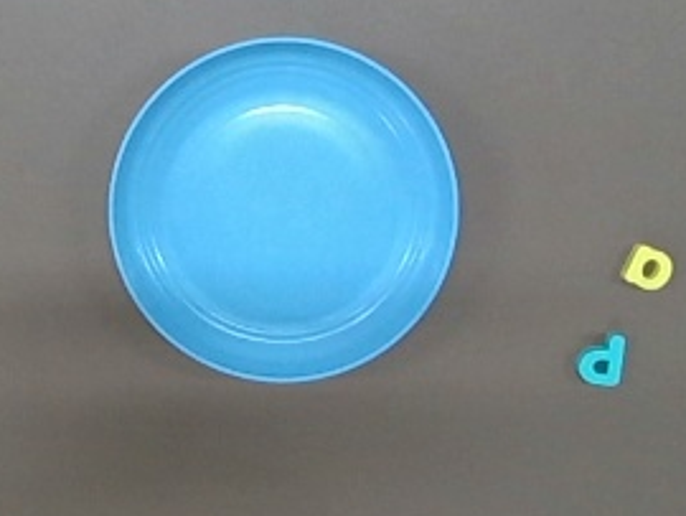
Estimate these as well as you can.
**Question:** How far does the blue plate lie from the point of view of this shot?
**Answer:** It's roughly 57.1cm from the lens.

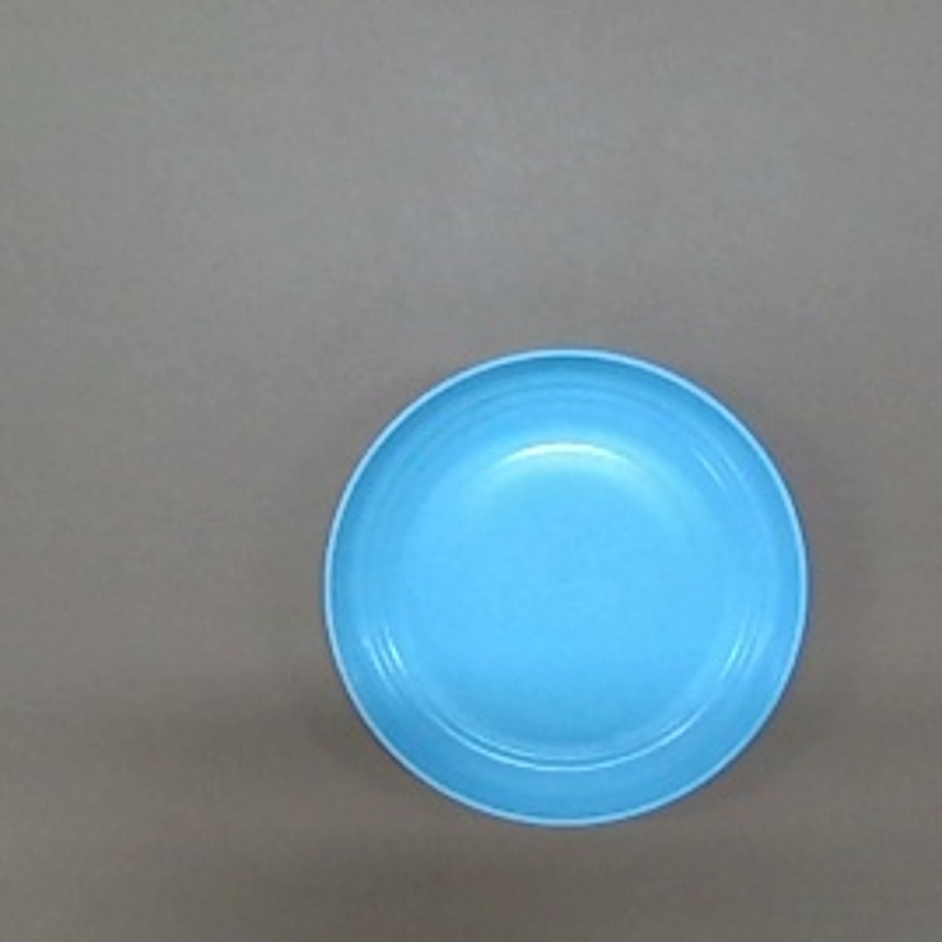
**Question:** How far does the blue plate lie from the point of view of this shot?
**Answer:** It's roughly 57.1cm from the lens.

